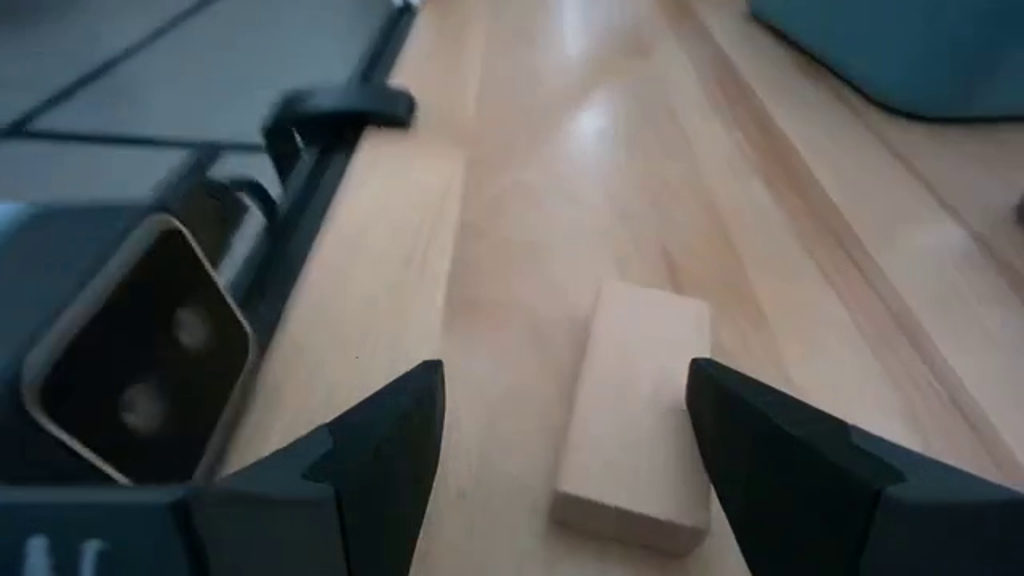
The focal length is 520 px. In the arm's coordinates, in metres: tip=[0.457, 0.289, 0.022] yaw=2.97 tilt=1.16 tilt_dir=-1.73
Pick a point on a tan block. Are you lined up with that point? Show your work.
Tan block: at (639, 407)
Spot straight below the gripper: (563, 404)
Gap right in the image: about 0.016 m
Gap up in the image: about -0.001 m
Image right, in the arm's axes = (cos(yaw), sin(yaw)) = (cos(2.97), sin(2.97)) = (-0.985, 0.171)
Image up, in the arm's axes = (-sin(yaw), cos(yaw)) = (-0.171, -0.985)
Move = gap right * image right + gap up * image up = 0.016 * (-0.985, 0.171) + (-0.001) * (-0.171, -0.985) = (-0.016, 0.004) m
New position = tip + move = (0.457, 0.289) + (-0.016, 0.004) = (0.441, 0.293) m
Length of the move = sqrt((-0.016)^2 + 0.004^2) = 0.016 m
Lined up (within 0.02 m)? 0.016 < 0.02, so yes
